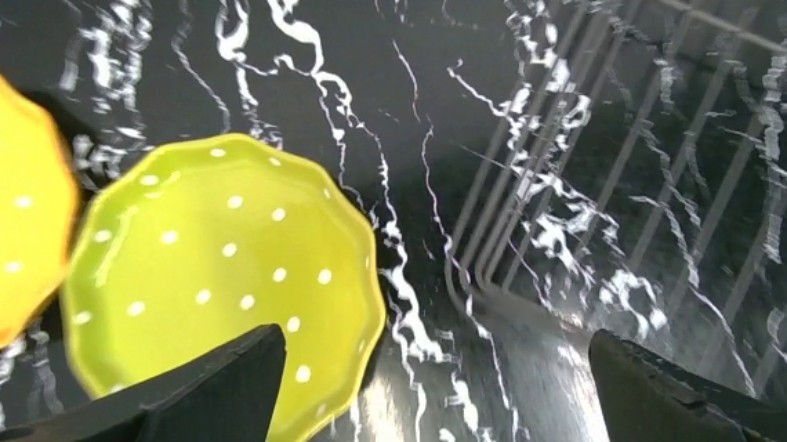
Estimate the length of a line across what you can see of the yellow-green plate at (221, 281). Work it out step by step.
Physical span ≈ 19.2 cm
Opposite edges: (82, 232), (374, 345)
Span in pixels = √((374 − 82)² + (345 − 232)²) = 313 px
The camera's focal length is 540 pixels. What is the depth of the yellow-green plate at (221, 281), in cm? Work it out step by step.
Distance from the camera = focal length × physical span ÷ span in pixels = 540 × 19.2 ÷ 313 = 33.1 cm
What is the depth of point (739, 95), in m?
0.324
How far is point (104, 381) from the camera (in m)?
0.323
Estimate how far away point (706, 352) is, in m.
0.322
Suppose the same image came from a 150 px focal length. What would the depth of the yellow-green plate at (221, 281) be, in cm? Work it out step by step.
Distance from the camera = focal length × physical span ÷ span in pixels = 150 × 19.2 ÷ 313 = 9.2 cm
